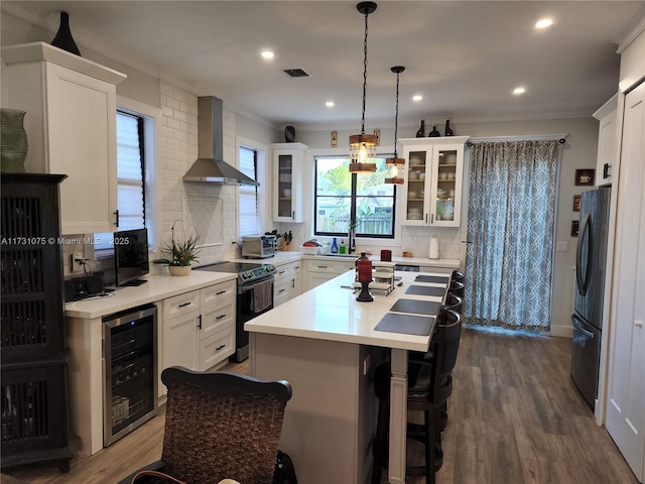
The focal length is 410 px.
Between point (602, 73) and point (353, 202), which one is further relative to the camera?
point (353, 202)

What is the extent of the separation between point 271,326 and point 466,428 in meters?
1.79

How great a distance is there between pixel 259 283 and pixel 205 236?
0.84 metres

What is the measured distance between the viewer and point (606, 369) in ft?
9.77

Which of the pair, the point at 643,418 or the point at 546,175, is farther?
the point at 546,175

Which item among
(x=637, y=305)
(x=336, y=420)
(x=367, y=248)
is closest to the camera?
(x=336, y=420)

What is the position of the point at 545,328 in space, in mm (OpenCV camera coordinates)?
(2851, 1101, 5180)

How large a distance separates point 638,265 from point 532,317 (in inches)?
114

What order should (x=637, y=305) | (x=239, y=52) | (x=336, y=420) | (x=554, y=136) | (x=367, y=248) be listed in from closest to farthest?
(x=336, y=420) → (x=637, y=305) → (x=239, y=52) → (x=554, y=136) → (x=367, y=248)

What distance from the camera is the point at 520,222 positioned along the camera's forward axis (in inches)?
203

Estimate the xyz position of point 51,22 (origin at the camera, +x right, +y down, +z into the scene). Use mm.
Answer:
(-1830, -1482, 2742)

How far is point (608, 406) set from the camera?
2.93 m

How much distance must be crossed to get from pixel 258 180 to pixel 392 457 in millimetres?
4446

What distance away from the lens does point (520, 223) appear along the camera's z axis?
5164mm

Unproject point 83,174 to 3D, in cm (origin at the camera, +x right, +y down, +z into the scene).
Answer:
(-157, -44, 265)

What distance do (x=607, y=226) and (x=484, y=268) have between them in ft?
7.74

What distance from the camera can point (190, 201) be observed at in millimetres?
4297

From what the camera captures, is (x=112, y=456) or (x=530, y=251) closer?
(x=112, y=456)

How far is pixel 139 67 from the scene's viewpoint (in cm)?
352

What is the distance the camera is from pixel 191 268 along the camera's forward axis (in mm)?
4309

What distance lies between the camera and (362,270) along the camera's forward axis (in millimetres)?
2766

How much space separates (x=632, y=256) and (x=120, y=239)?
359 cm

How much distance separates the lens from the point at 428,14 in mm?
2615
